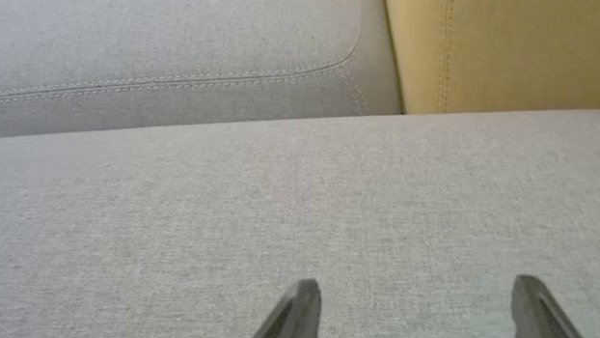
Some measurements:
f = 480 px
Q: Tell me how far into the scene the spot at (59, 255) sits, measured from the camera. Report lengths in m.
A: roughly 0.226 m
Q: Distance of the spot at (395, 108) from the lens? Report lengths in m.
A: roughly 0.503 m
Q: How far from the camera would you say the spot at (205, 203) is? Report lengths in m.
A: roughly 0.246 m
